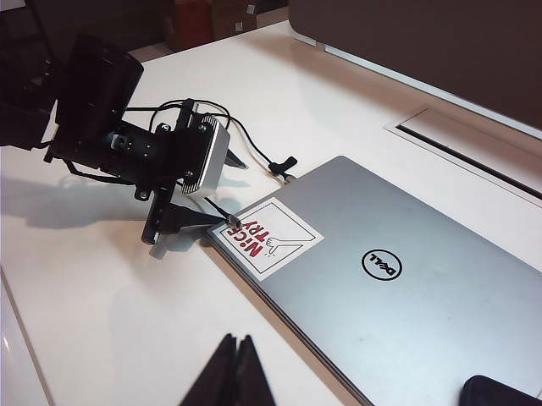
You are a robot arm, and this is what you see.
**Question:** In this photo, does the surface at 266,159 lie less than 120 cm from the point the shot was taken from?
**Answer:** yes

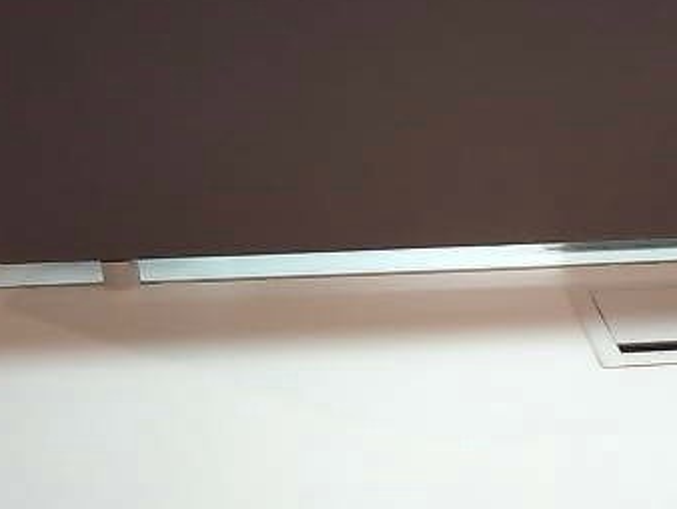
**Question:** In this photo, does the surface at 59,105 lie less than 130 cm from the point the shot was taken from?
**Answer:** yes

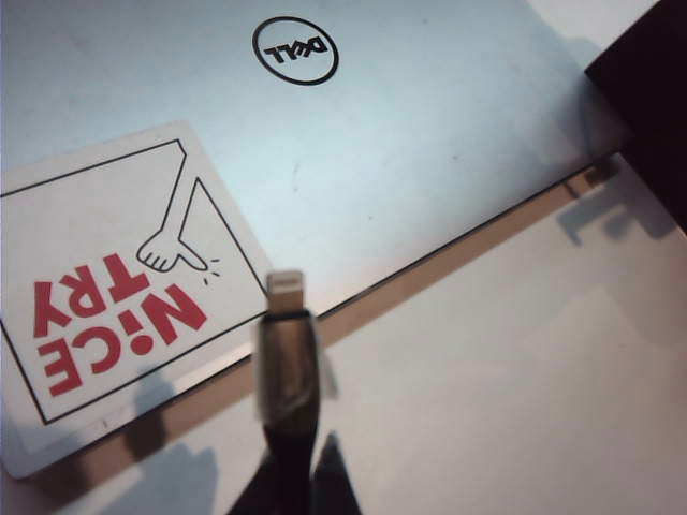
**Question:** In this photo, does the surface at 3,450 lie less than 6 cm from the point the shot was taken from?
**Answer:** no

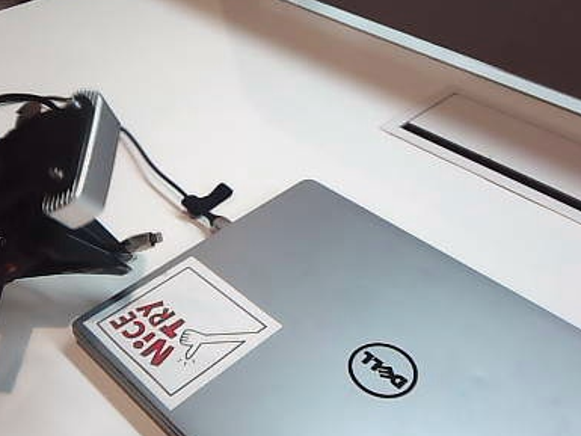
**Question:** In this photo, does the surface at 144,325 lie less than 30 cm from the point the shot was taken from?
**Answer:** no

